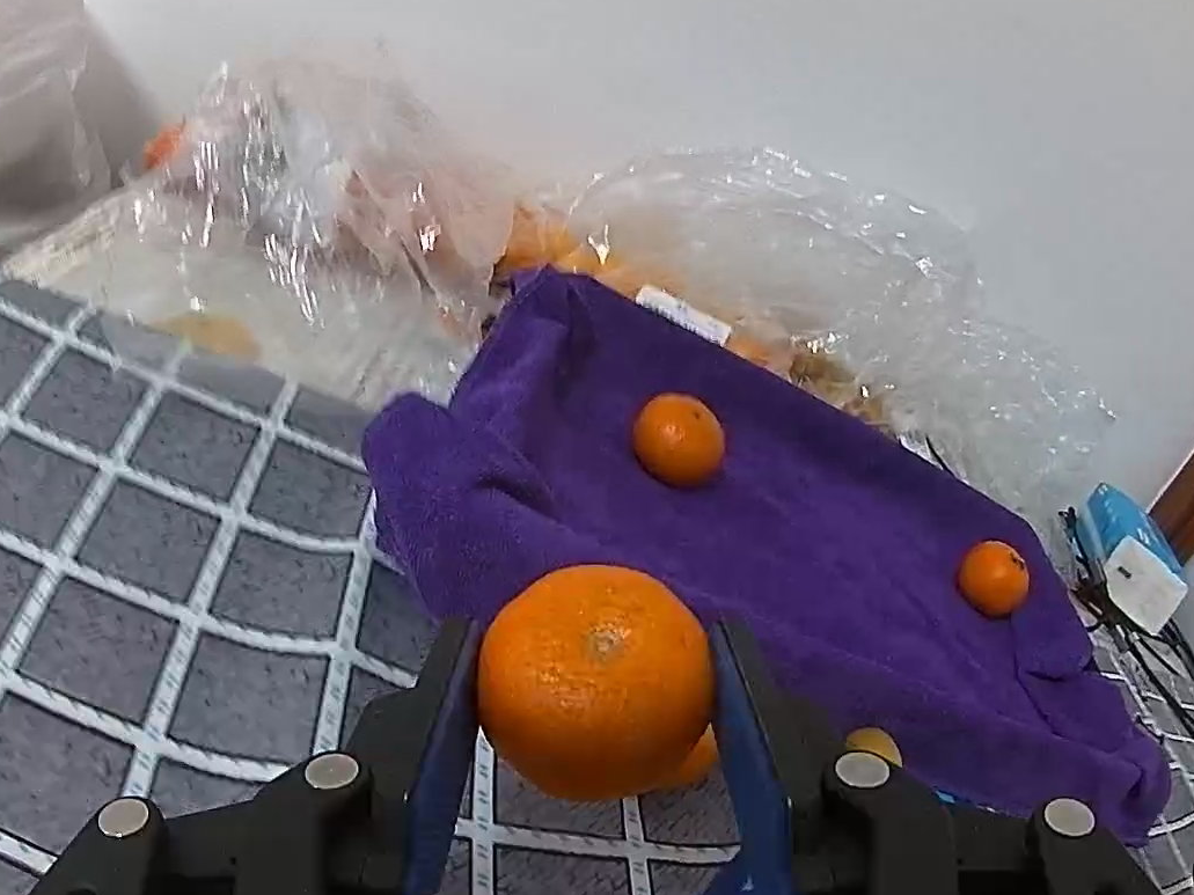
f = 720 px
(1) Is the orange near x=595, y=676 nearer to the camera than the purple towel, or the other way round?
A. the orange B. the purple towel
Solution: A
(2) How wide is the orange near x=595, y=676, so I know how far to open the claw?
A. 18 mm B. 36 mm C. 71 mm
Solution: B
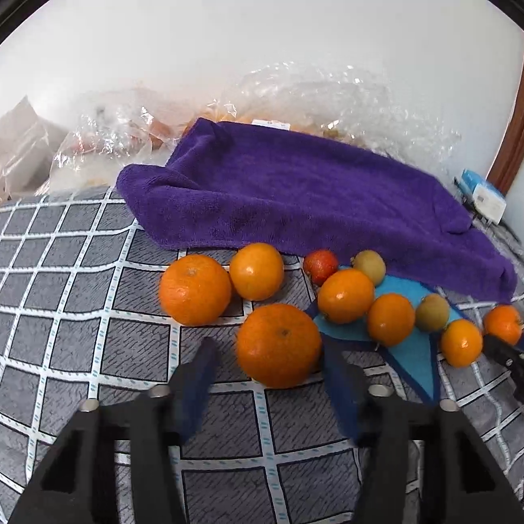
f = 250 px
(3) Is the large orange near x=278, y=339 nearer to the camera than the big orange near x=258, y=264, or the other way round?
A. the large orange B. the big orange
Solution: A
(4) How wide is the big orange near x=258, y=264, so I know how far to open the claw?
A. 31 mm B. 67 mm
Solution: A
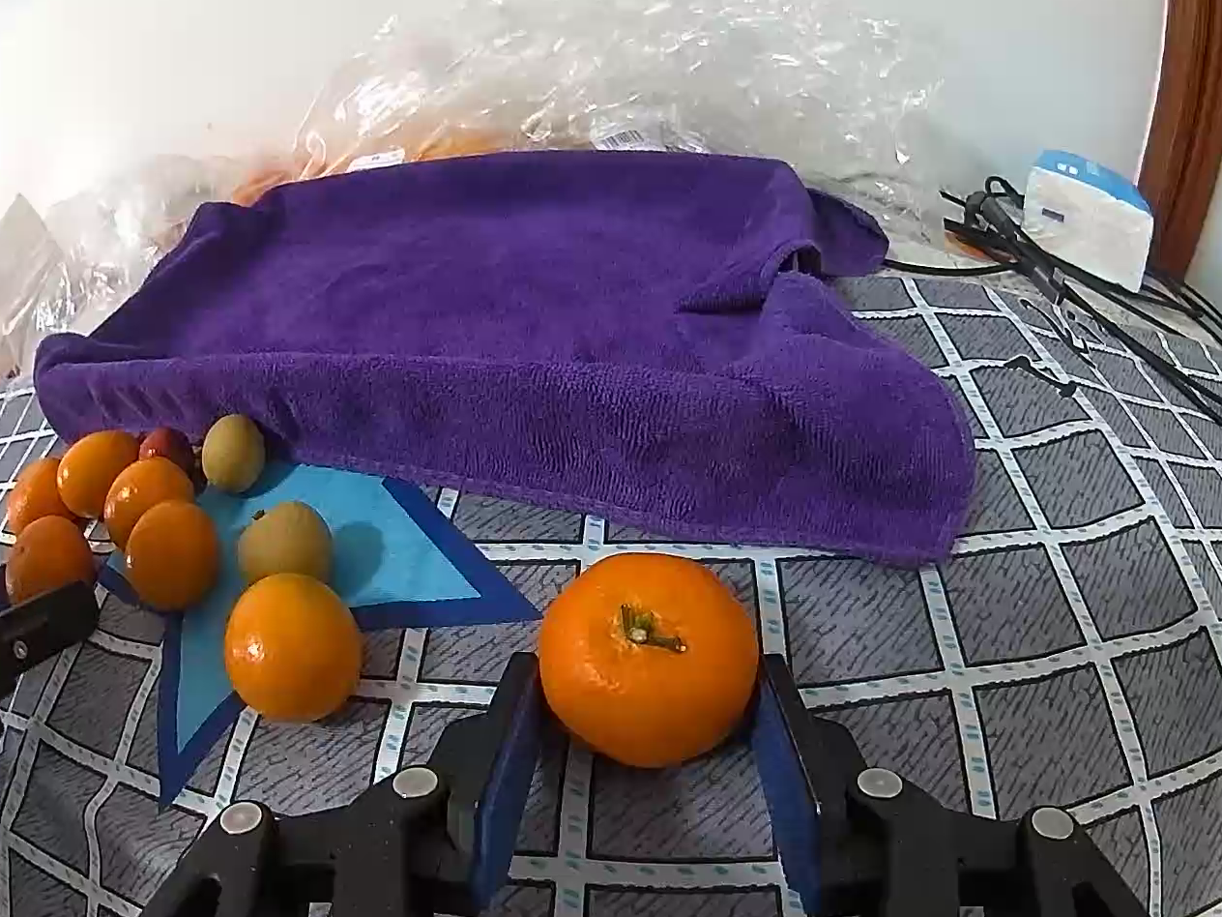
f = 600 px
(5) Is the largest orange near x=648, y=647 nearer to the camera than the purple towel, or the other way round?
A. the purple towel B. the largest orange
Solution: B
(6) How wide is the largest orange near x=648, y=647, so I know how far to open the claw?
A. 39 mm B. 60 mm C. 93 mm D. 26 mm
Solution: A
